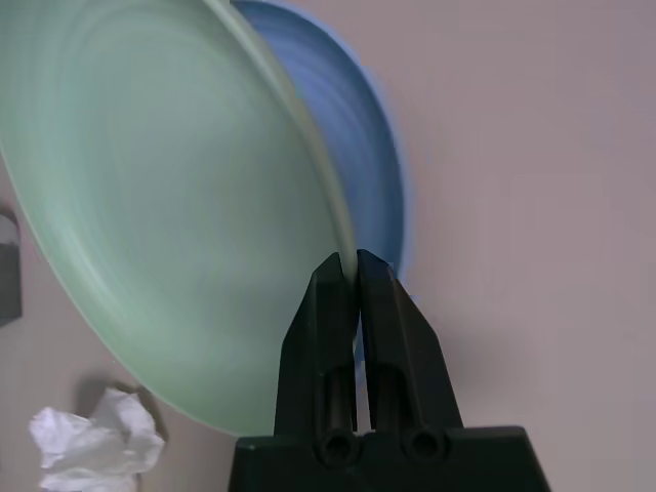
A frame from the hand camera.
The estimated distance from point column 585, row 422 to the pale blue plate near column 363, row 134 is 15.7cm.
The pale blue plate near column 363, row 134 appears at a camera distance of 20.9cm.
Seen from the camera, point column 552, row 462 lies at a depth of 15.0cm.
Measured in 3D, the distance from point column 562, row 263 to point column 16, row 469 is 33.5cm.
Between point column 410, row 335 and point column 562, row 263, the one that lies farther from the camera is point column 562, row 263.
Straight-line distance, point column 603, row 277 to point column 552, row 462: 7.3cm.
